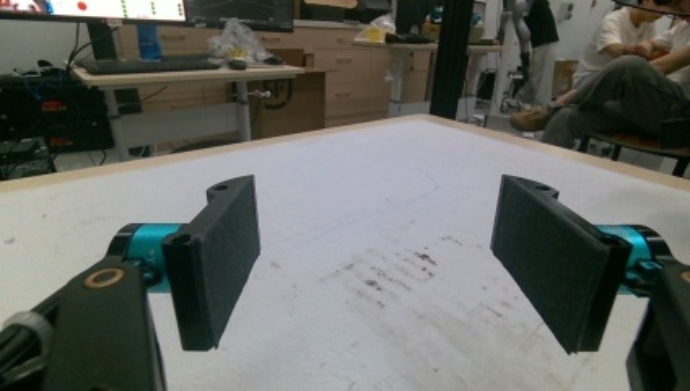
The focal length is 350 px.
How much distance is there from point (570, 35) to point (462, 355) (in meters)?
4.940

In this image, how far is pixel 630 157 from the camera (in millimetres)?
2278

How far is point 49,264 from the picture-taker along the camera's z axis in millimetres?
207

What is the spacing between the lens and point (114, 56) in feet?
4.630

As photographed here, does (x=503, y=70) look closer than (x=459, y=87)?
No

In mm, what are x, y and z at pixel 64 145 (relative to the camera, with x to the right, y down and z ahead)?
(-1760, -310, 2194)

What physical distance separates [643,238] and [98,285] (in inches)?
4.36

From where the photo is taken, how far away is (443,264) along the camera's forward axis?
22.4cm

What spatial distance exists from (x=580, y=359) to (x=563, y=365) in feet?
0.034

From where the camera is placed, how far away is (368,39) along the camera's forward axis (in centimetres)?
211.0

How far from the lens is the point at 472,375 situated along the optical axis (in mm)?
152

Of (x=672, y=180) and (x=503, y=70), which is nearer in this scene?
(x=672, y=180)

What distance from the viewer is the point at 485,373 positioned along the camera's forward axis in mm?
153

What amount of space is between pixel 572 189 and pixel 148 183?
40.0cm

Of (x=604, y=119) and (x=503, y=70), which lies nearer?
(x=604, y=119)

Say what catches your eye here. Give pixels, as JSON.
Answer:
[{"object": "seated person", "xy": [625, 74]}]

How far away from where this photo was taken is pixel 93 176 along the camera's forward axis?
13.03 inches

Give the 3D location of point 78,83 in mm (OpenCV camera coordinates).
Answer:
(-1610, -673, 2117)
